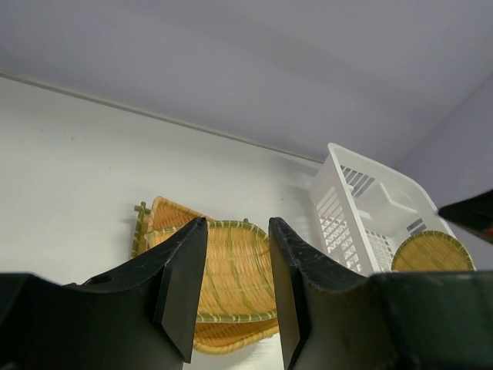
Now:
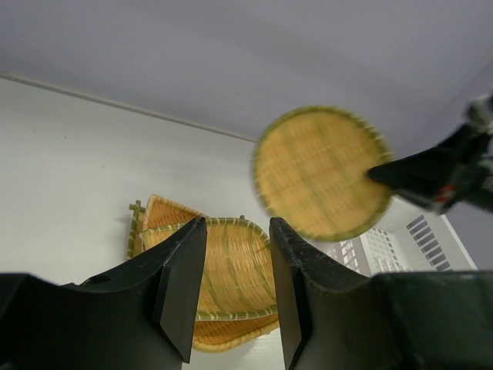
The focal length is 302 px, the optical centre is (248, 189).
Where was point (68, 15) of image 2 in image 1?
[77, 18]
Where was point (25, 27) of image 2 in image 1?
[34, 30]
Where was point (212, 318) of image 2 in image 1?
[215, 320]
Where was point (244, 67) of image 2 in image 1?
[249, 71]
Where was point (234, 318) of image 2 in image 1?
[237, 321]
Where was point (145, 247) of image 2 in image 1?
[148, 248]
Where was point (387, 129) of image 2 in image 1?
[391, 134]
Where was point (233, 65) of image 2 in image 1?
[239, 69]
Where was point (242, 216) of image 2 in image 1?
[246, 219]
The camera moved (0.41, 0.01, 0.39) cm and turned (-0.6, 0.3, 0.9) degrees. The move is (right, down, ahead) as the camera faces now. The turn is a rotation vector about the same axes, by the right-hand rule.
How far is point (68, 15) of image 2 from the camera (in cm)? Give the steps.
In image 1: (77, 18)
Lens distortion: small
Corrected for the turn = (77, 18) rotated by (0.6, -0.3, -0.9) degrees = (71, 16)
Disparity in x = 71 - 68 = 3 px, too small to triangulate
Depth by eye ≈ 57.4 cm
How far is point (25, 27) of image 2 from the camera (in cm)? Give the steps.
In image 1: (34, 30)
Lens distortion: small
Corrected for the turn = (34, 30) rotated by (0.6, -0.3, -0.9) degrees = (28, 29)
Disparity in x = 28 - 25 = 3 px, too small to triangulate
Depth by eye ≈ 57.5 cm
